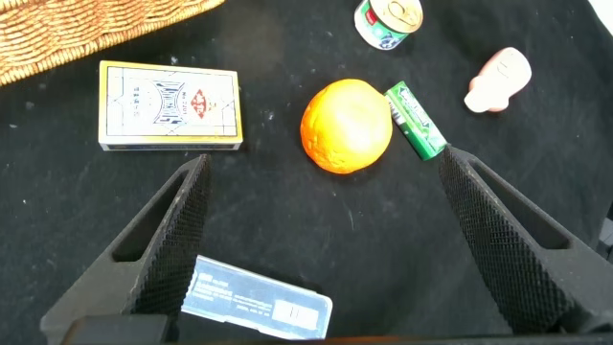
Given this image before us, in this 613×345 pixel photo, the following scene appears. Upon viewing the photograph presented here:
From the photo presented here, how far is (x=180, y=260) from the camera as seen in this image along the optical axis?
90 millimetres

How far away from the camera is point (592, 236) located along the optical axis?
388mm

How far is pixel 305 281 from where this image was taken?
241 millimetres

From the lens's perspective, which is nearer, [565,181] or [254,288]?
[254,288]

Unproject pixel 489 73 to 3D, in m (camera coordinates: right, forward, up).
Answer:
(0.220, 0.357, 0.114)

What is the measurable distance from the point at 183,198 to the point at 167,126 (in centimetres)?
14.4

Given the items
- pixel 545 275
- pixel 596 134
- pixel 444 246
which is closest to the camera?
pixel 545 275

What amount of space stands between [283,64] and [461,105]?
21.7 cm

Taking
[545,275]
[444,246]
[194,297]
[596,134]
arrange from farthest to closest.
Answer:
[596,134]
[444,246]
[194,297]
[545,275]

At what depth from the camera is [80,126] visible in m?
0.215

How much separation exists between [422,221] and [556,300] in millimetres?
237

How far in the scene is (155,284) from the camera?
0.075 meters

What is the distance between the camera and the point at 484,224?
92 mm

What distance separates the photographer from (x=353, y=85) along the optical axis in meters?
0.226

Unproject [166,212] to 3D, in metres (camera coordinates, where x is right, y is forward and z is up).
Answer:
(-0.039, 0.090, -0.012)

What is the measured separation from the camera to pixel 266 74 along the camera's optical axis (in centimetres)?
27.8

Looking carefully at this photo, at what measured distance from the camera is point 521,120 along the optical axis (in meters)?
0.396

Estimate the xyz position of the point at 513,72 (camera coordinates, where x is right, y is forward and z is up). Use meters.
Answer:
(0.257, 0.370, 0.120)

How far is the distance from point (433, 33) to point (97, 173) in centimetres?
38.2

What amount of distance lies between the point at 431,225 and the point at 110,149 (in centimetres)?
28.0

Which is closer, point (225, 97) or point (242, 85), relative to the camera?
point (225, 97)

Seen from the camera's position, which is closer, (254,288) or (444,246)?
(254,288)

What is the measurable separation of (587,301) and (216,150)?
225 mm
